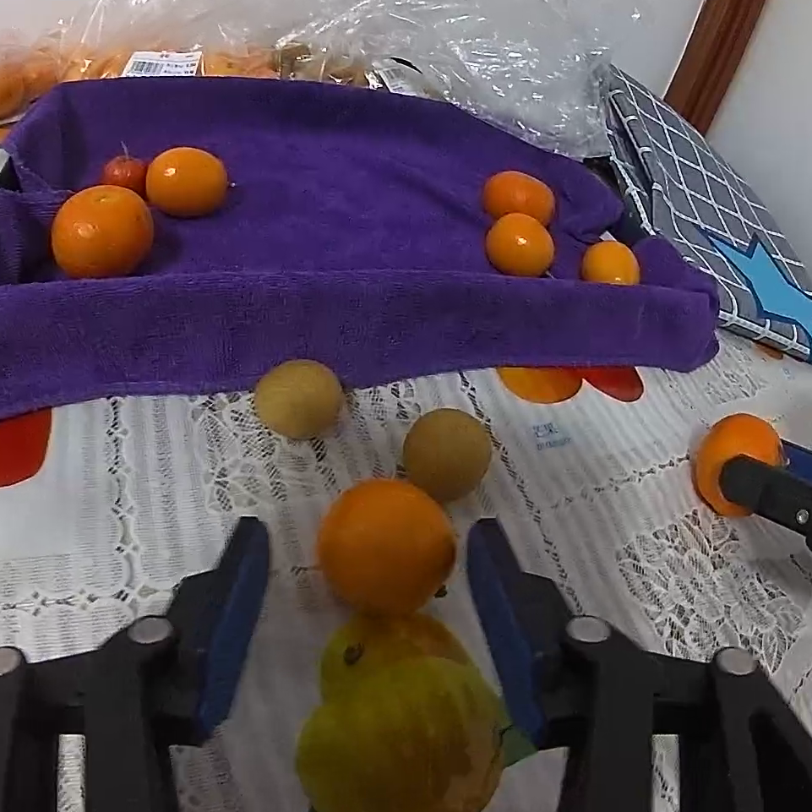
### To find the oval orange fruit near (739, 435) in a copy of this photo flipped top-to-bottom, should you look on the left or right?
right

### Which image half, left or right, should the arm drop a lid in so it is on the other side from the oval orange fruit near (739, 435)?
left

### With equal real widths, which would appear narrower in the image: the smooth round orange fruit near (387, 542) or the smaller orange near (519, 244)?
the smaller orange

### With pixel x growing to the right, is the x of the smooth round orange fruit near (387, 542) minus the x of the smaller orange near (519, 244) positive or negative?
negative

